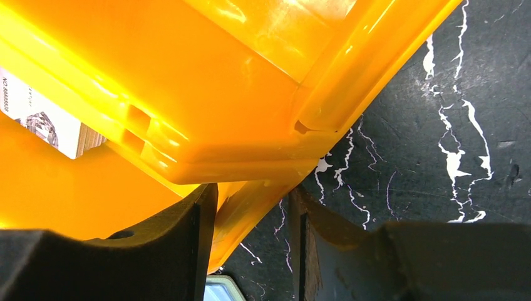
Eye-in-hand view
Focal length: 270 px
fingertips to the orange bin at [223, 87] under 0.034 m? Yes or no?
No.

